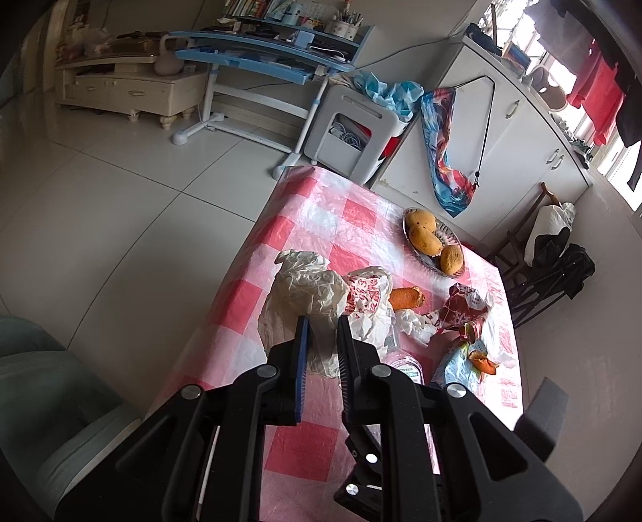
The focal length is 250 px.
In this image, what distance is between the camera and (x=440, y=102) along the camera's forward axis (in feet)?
3.287

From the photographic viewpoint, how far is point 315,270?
13.2cm

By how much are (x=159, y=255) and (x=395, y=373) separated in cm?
89.8

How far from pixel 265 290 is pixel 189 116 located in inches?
64.61

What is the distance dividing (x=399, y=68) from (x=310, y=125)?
0.677 m

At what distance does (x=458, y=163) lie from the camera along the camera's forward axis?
1183 mm

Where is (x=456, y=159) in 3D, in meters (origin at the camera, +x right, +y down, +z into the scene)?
(0.781, -0.578, 1.170)

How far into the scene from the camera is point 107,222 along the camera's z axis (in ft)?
2.353

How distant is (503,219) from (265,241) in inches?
65.74

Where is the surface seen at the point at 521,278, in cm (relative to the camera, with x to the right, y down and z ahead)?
(134.6, 11.8, 125.2)

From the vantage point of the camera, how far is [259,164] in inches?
49.86

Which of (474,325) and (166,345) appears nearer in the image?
(474,325)

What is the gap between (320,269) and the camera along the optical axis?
133mm

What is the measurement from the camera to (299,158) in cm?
138.2

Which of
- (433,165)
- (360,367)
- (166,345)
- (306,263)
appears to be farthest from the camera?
(433,165)

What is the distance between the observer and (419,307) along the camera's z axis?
14.20 inches

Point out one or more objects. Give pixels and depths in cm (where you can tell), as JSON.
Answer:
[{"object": "bottle", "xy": [404, 365]}, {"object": "bag", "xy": [308, 293], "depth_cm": 11.9}]
